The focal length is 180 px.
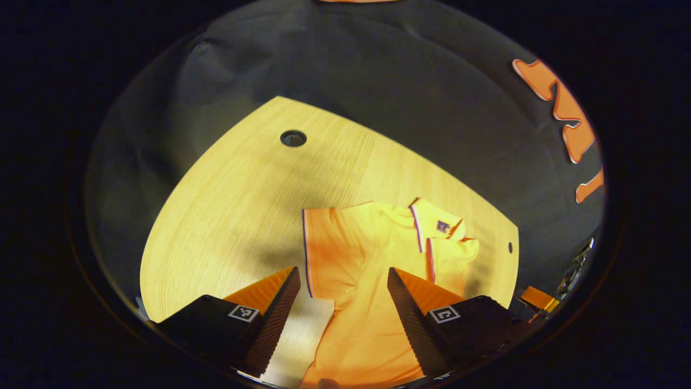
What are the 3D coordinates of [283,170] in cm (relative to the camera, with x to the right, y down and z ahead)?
(-11.4, -5.9, 29.8)

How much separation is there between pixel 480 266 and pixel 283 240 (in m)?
0.510

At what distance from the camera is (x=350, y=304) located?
9.03 inches

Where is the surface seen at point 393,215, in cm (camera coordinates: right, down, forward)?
(9.2, 3.7, 32.6)

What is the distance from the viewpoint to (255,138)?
11.99 inches

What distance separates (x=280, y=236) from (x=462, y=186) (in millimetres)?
521

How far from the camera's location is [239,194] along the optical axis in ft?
0.820

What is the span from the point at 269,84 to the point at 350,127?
0.885 feet

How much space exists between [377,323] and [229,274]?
0.258 meters

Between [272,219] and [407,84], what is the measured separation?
39.2 cm

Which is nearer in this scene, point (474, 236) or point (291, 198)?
point (291, 198)

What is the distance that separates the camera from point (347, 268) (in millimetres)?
257

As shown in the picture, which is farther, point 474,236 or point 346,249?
point 474,236

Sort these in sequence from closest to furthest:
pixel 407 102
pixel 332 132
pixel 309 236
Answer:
pixel 309 236, pixel 407 102, pixel 332 132

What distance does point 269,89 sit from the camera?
35.0 cm

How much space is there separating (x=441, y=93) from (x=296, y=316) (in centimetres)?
53.1

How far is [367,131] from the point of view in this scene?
0.420 meters

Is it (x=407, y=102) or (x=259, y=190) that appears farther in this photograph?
(x=407, y=102)

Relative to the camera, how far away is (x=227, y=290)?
0.178 m

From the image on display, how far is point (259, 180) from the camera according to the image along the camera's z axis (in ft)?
0.897

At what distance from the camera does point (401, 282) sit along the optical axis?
118 mm

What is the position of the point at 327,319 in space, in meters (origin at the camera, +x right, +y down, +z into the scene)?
(-0.029, 0.213, 0.208)

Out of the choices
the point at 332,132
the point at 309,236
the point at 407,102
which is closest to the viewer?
the point at 309,236
